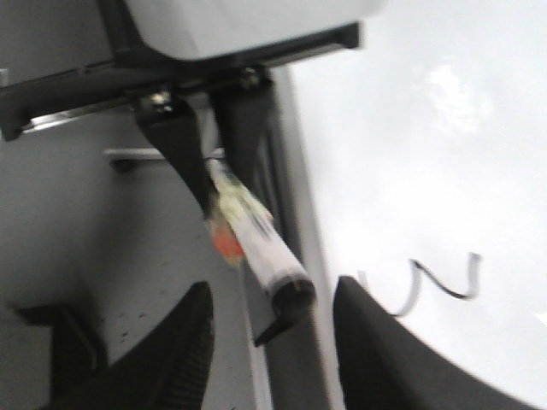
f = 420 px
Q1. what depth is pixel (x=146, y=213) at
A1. 121.3 centimeters.

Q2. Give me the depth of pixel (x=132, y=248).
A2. Approximately 116.0 centimeters.

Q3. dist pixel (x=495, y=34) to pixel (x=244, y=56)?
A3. ~21.9 centimeters

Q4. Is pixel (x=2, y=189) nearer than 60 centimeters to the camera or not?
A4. No.

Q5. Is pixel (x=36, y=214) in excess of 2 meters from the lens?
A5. No.

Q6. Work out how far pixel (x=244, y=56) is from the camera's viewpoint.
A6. Roughly 17.2 centimeters.

